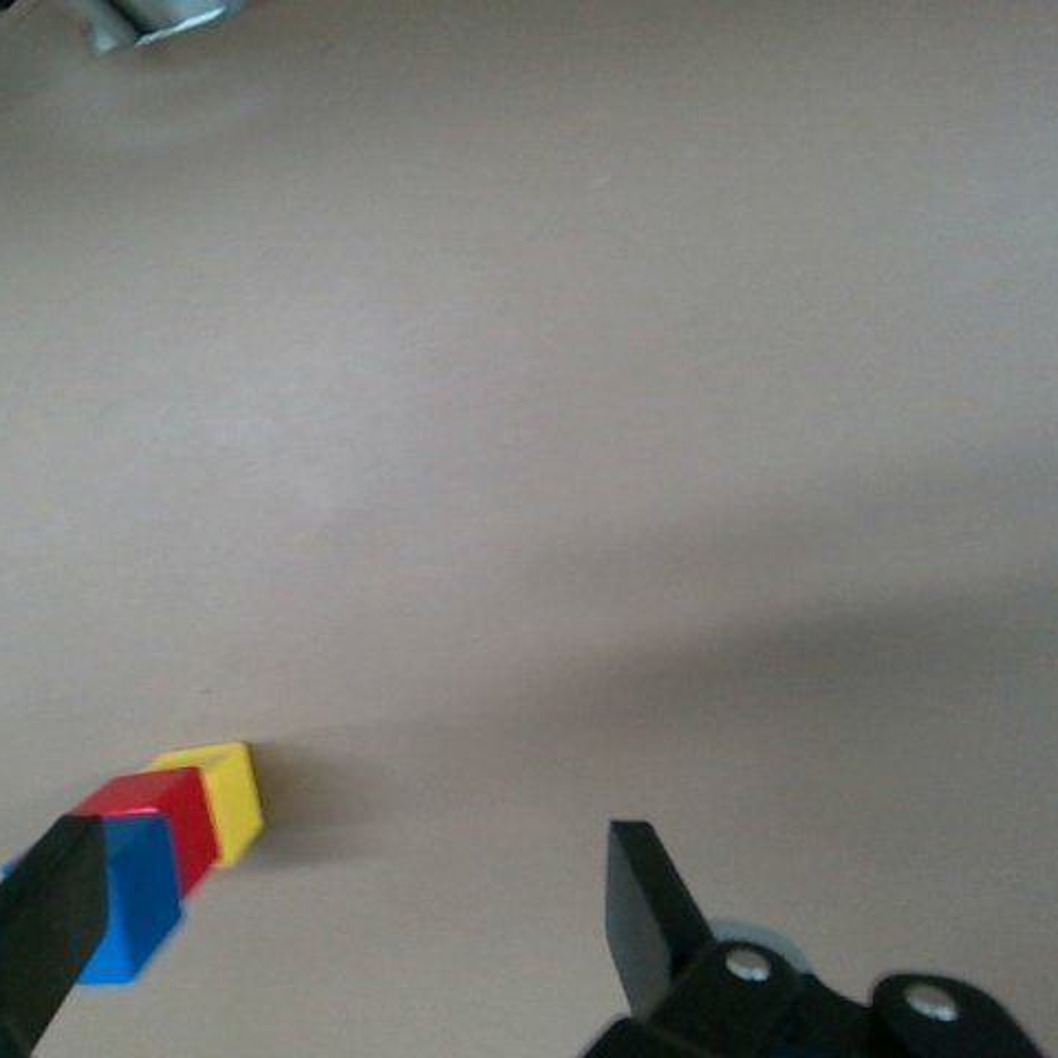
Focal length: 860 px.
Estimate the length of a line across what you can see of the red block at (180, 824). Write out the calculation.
Physical size ≈ 6.2 cm
Opposite edges: (117, 779), (217, 851)
Size in the image = √((217 − 117)² + (851 − 779)²) = 123 px
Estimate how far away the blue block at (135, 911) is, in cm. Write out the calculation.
Physical size ≈ 6.6 cm
Opposite edges: (125, 982), (151, 814)
Size in the image = √((151 − 125)² + (982 − 814)²) = 170 px
Distance = focal length × physical size / size in the image = 860 × 6.6 / 170 = 33.4 cm
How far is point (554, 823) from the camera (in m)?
0.447
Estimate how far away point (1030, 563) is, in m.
0.397
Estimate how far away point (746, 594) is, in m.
0.419
